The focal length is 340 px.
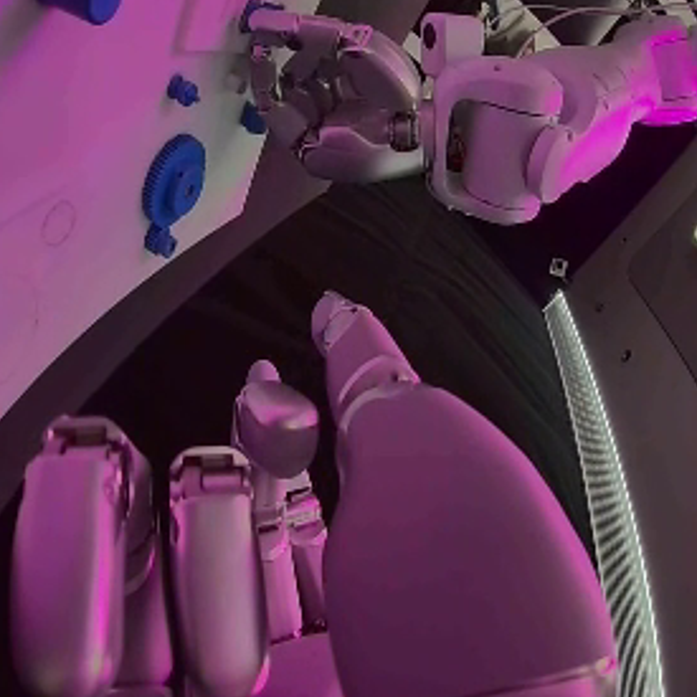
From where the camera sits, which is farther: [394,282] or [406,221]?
[406,221]

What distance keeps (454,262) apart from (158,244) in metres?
1.942

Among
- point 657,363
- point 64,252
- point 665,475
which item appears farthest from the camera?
point 657,363

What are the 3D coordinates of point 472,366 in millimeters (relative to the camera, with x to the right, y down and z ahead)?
(558, 53, 1481)

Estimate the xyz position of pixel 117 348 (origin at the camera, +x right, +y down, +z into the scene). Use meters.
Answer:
(-0.229, -0.009, 0.298)

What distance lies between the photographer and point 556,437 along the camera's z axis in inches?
64.28

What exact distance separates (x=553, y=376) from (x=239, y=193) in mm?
2264

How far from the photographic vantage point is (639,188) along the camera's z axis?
2.183 metres

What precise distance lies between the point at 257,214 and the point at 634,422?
1.984 metres

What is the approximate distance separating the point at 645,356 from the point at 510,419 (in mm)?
1065

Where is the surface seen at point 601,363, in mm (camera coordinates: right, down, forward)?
(1648, 11, 1875)

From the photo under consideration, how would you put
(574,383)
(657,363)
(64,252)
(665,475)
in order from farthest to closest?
(574,383), (657,363), (665,475), (64,252)

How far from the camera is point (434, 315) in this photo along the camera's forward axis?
151.1cm

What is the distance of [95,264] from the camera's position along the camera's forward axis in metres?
0.205

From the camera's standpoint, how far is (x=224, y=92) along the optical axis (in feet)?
0.803

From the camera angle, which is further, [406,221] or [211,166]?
[406,221]

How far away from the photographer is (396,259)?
158.4 centimetres

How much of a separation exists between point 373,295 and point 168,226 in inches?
42.84

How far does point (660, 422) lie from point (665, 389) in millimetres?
171

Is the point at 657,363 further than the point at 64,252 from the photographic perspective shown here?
Yes

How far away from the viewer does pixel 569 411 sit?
1915mm

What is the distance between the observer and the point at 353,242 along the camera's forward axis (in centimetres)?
142.2

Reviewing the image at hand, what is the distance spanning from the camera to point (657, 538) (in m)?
1.020
